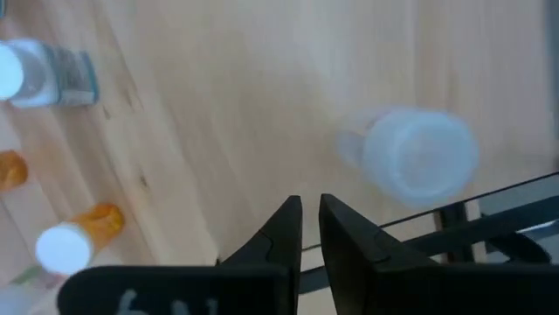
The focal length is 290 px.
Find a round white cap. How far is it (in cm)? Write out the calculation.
Pixel: (12, 73)
Edge pixels: (12, 49), (12, 96)
Size in pixels = 96 - 49 = 47 px
Real size ≈ 3.2 cm
Depth = focal length * real size / size in pixels = 290 * 3.2 / 47 = 19.7 cm
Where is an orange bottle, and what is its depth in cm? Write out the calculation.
Pixel: (68, 245)
Edge pixels: (71, 219), (91, 259)
Size in pixels = sqrt((91 - 71)^2 + (259 - 219)^2) = 45 px
Real size ≈ 3.9 cm
Depth = focal length * real size / size in pixels = 290 * 3.9 / 45 = 25.1 cm
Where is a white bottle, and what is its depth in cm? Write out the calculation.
Pixel: (47, 74)
Edge pixels: (49, 45), (49, 104)
Size in pixels = 104 - 45 = 59 px
Real size ≈ 4.5 cm
Depth = focal length * real size / size in pixels = 290 * 4.5 / 59 = 22.1 cm
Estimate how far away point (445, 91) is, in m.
0.146
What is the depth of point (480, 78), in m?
0.145
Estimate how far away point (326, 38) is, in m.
0.138
